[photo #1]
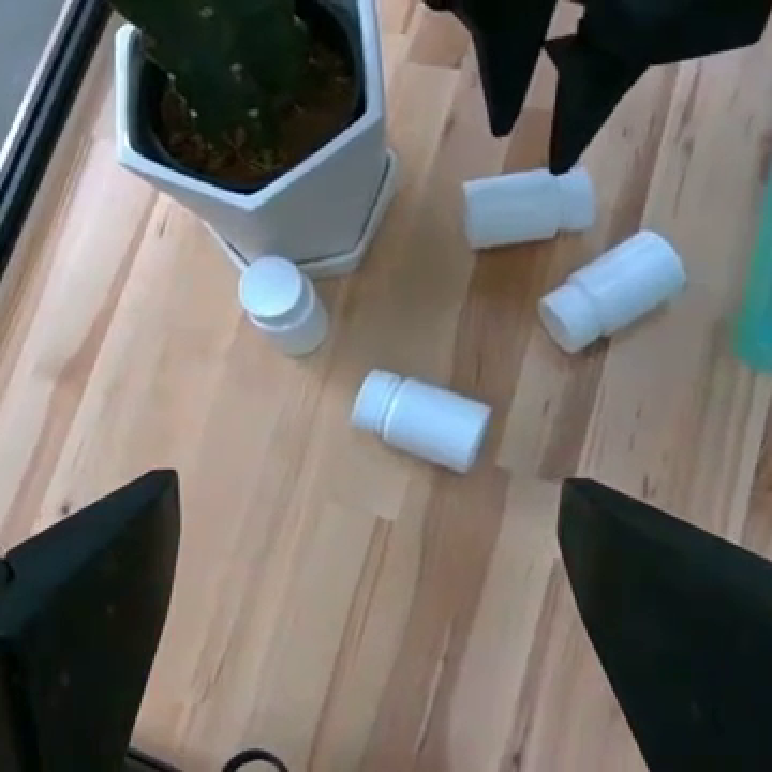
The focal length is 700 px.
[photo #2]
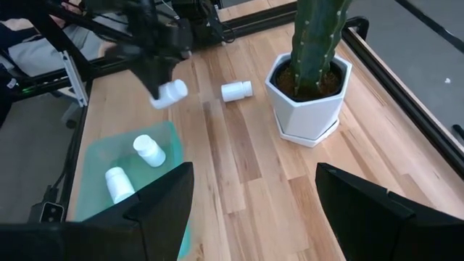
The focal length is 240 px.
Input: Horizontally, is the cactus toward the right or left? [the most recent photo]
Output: right
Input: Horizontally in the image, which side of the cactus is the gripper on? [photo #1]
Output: right
